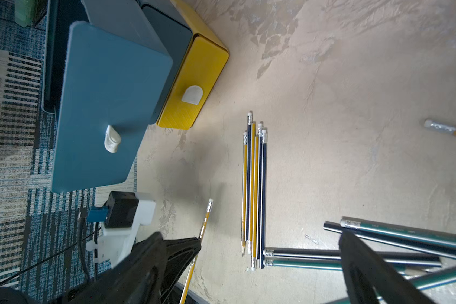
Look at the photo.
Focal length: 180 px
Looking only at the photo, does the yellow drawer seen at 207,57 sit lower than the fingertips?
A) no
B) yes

A)

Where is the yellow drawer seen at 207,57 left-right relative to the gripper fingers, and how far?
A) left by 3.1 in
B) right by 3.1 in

A)

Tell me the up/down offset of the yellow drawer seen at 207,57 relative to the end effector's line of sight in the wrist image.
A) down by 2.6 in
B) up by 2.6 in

B)

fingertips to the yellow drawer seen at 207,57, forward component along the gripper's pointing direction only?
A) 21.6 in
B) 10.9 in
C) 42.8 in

B)

